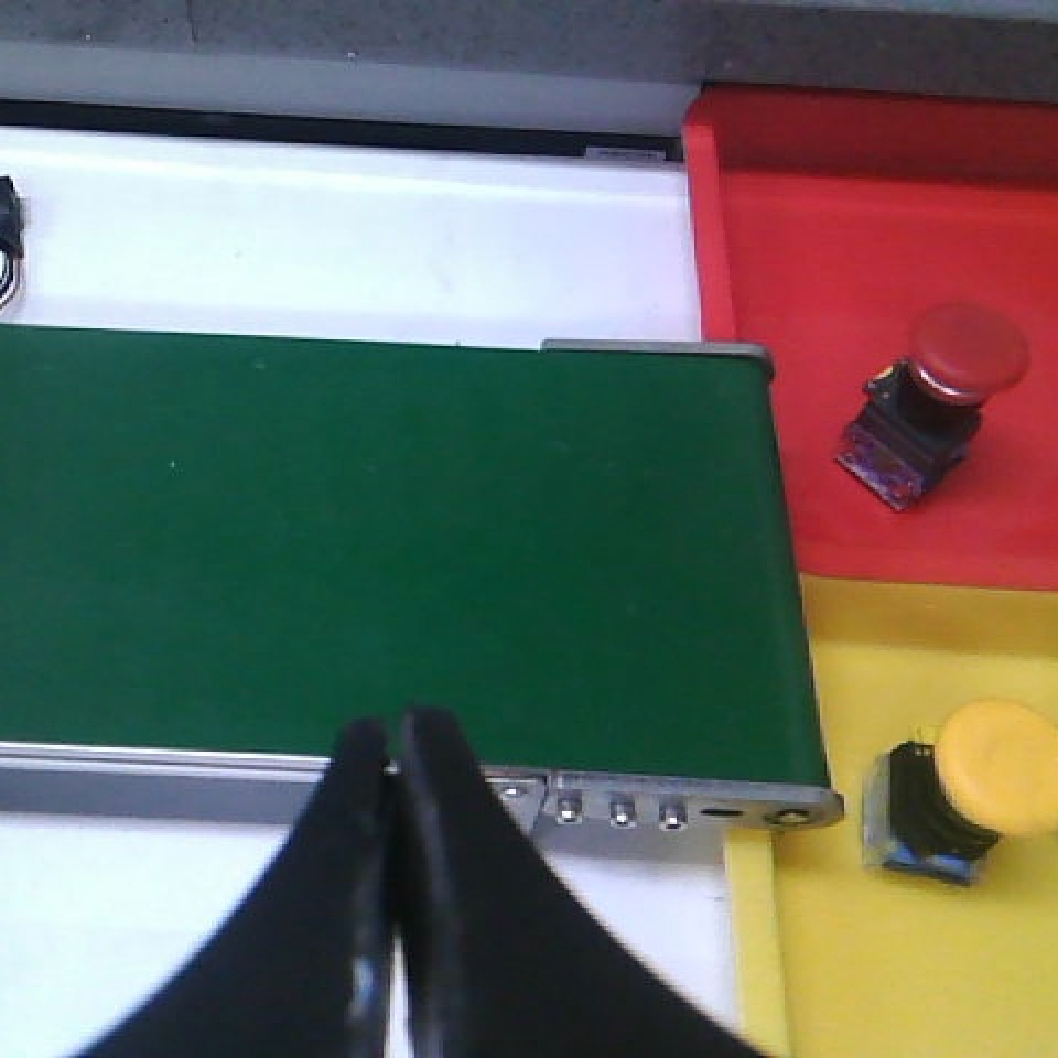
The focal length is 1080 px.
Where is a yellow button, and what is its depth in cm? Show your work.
Location: (1006, 761)
Opposite edges: (1009, 702), (1009, 834)
Size in the image = 834 - 702 = 132 px
Actual size ≈ 3.5 cm
Distance = focal length · actual size / size in the image = 1080 · 3.5 / 132 = 28.6 cm
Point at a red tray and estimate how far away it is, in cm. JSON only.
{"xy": [849, 214], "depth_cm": 50.0}
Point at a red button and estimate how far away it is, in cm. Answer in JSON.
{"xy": [966, 351], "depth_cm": 36.2}
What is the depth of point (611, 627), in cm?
32.0
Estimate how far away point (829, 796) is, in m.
0.295
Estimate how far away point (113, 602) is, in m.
0.323
